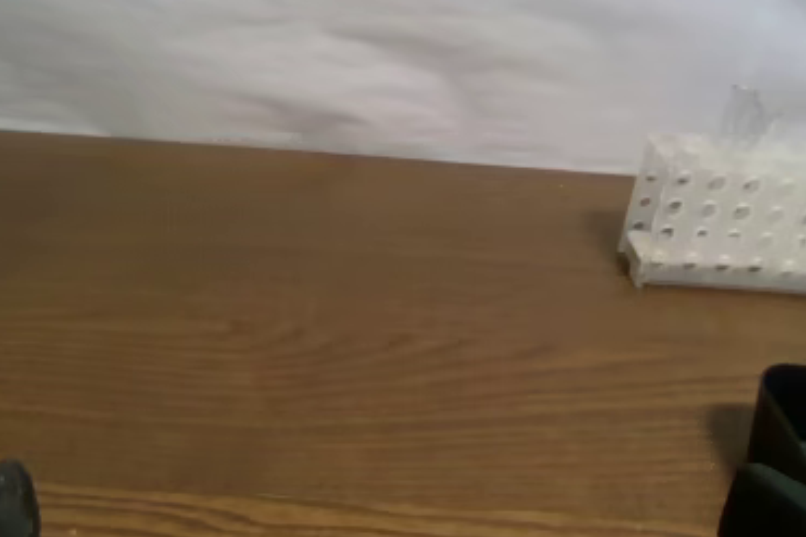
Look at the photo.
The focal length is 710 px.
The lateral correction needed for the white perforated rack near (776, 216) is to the right.
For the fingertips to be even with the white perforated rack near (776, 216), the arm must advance 35.8 cm.
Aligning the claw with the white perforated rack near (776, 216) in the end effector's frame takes 23.7 cm right and 11.0 cm down.
